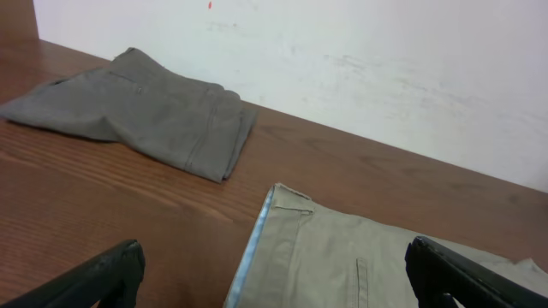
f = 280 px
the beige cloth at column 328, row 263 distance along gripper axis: 14 centimetres
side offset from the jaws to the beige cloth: right 5 centimetres
